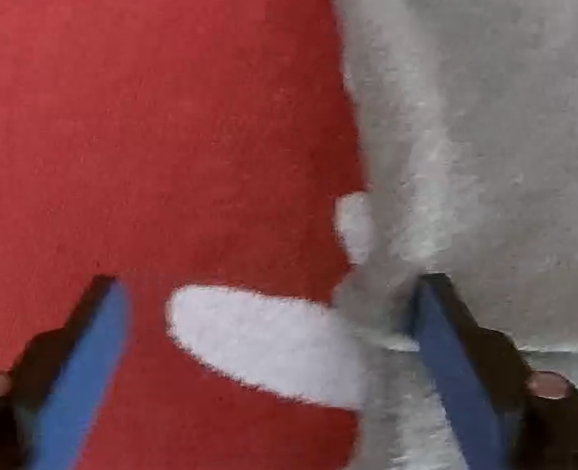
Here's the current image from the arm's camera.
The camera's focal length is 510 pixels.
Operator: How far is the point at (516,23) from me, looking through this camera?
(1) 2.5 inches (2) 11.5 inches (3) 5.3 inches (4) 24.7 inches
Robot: (3) 5.3 inches
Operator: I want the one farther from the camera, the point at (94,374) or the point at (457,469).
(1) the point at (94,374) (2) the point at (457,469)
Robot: (2) the point at (457,469)
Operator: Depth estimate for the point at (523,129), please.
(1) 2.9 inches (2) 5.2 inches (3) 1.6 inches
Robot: (2) 5.2 inches
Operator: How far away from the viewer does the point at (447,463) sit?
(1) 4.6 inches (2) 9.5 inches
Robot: (1) 4.6 inches
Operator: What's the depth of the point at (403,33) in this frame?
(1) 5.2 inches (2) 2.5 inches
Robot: (1) 5.2 inches
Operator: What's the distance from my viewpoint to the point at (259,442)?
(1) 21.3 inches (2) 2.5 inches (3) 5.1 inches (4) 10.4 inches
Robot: (3) 5.1 inches
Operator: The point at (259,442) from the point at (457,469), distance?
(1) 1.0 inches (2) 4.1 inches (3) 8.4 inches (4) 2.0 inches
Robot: (4) 2.0 inches
